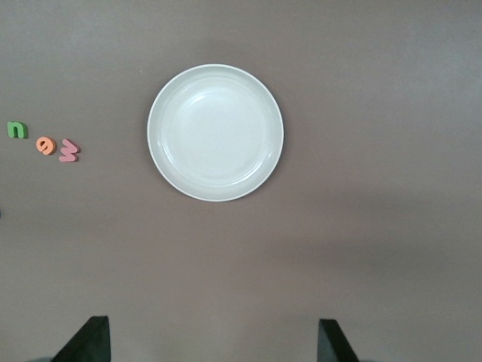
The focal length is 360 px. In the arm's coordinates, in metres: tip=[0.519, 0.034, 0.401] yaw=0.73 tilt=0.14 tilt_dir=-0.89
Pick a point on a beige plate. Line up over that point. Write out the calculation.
Beige plate: at (216, 131)
Where the gripper would land: (232, 171)
Offset right in the picture ≈ -0.023 m
Offset up in the picture ≈ 0.062 m
Picture right, in the arm's axes = (cos(yaw), sin(yaw)) = (cos(0.73), sin(0.73)) = (0.745, 0.667)
Picture up, in the arm's axes = (-sin(yaw), cos(yaw)) = (-0.667, 0.745)
Move = offset right × picture right + offset up × picture up = -0.023 × (0.745, 0.667) + 0.062 × (-0.667, 0.745) = (-0.058, 0.031) m
Target = tip + move = (0.519, 0.034) + (-0.058, 0.031) = (0.461, 0.065) m
Length of the move = √((-0.058)² + 0.031²) = 0.066 m
Already lined up (within 0.02 m)? 0.066 ≥ 0.02, so no
